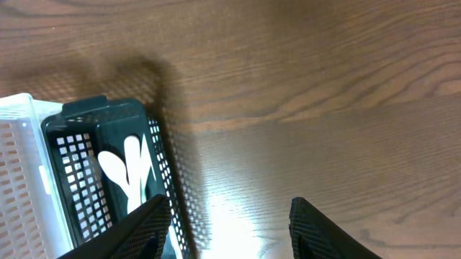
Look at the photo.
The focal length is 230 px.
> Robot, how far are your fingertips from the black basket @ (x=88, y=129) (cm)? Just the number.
32
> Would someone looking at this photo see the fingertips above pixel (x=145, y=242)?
yes
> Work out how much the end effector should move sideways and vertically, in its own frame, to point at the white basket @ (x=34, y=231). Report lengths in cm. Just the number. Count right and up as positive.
[-29, -21]
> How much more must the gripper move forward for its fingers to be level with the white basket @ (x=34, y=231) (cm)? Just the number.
18
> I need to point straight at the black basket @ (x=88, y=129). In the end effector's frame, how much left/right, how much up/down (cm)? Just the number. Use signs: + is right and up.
[-20, -7]
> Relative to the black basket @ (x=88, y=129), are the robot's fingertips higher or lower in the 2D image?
lower
